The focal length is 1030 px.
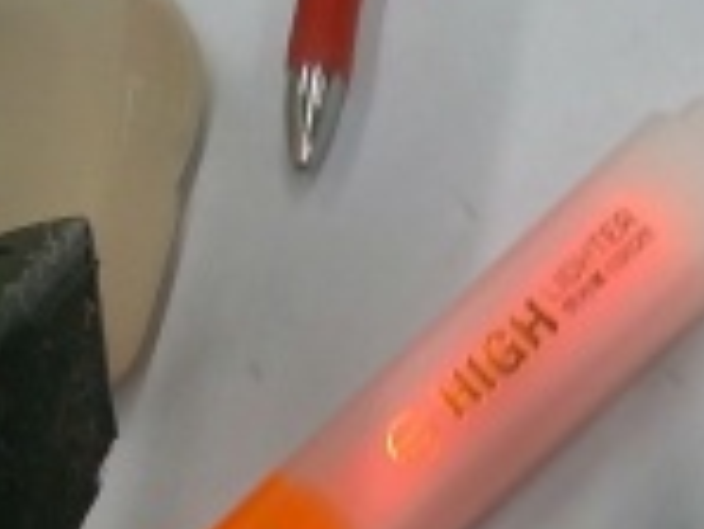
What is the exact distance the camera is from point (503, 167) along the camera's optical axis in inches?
6.55

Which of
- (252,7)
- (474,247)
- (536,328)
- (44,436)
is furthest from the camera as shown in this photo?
(252,7)

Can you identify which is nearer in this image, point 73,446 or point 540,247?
point 73,446

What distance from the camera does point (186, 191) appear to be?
185mm

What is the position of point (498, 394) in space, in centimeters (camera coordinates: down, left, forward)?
(1.8, -2.0, 13.7)

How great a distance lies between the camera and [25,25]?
0.135 meters

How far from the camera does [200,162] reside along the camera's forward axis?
18.6 cm

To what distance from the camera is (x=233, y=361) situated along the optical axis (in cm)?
16.8

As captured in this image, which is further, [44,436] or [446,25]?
[446,25]

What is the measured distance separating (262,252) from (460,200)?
3.5cm

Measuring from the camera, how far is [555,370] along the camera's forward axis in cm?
13.7

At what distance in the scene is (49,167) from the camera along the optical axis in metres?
0.140

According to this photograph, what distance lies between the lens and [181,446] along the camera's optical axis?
0.541 ft

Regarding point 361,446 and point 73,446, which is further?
point 361,446

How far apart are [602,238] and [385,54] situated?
0.061 metres

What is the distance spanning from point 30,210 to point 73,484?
0.051m

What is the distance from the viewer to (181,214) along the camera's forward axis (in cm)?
18.3

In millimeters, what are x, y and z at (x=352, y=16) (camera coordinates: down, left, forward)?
(-42, 0, 182)

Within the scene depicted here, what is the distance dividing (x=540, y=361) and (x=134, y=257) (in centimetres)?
6.5

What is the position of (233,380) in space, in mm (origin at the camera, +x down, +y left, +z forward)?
(19, 19, 167)

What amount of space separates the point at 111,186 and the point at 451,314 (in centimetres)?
5.3

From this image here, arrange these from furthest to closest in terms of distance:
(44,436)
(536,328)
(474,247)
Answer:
1. (474,247)
2. (536,328)
3. (44,436)

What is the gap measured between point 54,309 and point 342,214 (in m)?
0.082
